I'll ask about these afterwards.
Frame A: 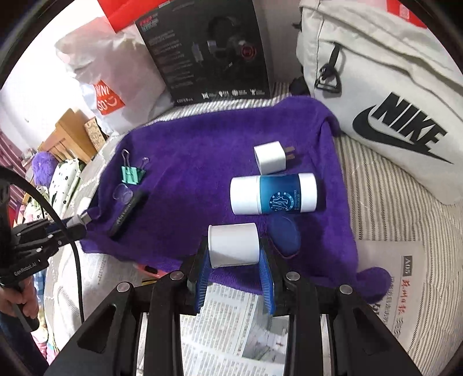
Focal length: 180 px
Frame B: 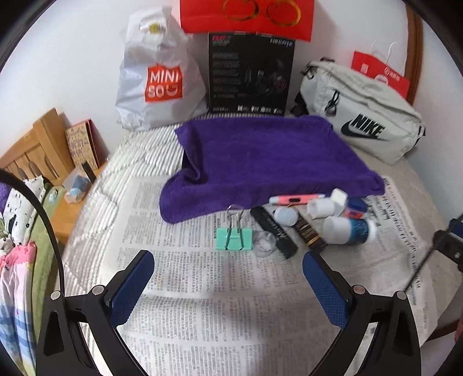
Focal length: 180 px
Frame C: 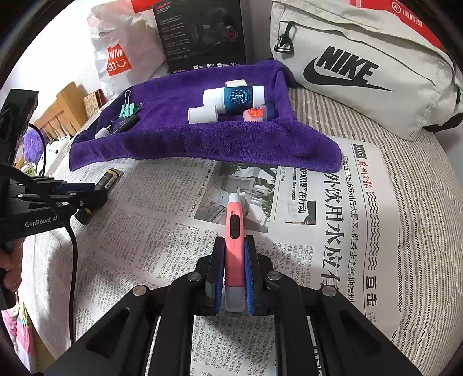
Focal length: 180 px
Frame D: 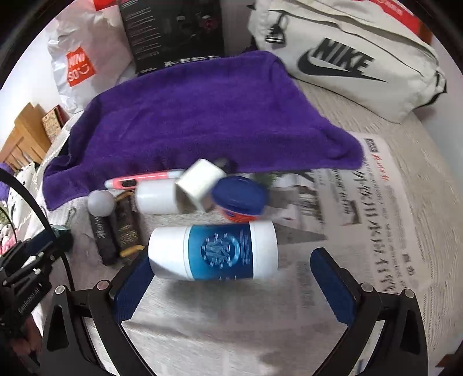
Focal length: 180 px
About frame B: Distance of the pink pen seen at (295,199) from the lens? around 23.7 centimeters
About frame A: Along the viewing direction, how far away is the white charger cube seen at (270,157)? around 17.7 centimeters
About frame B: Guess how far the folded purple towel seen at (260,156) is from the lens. around 31.6 centimeters
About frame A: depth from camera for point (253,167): around 20.8 centimeters
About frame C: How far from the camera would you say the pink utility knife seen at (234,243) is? around 11.2 centimeters
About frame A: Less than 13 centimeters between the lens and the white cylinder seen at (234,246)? yep
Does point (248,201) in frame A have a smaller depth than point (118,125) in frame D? yep
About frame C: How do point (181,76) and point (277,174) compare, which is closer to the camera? point (277,174)
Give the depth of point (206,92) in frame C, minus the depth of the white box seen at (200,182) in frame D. 7.0 centimeters
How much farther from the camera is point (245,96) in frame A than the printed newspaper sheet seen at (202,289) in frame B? 12.3 centimeters
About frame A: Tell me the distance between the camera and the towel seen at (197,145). around 25.3 centimeters
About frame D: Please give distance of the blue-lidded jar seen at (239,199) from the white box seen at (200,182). around 3.3 centimeters
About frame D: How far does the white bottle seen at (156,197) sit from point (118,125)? around 17.9 centimeters
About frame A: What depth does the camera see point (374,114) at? around 13.9 centimeters
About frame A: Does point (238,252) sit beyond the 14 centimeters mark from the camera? nope
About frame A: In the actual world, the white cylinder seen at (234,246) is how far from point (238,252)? around 0.5 centimeters
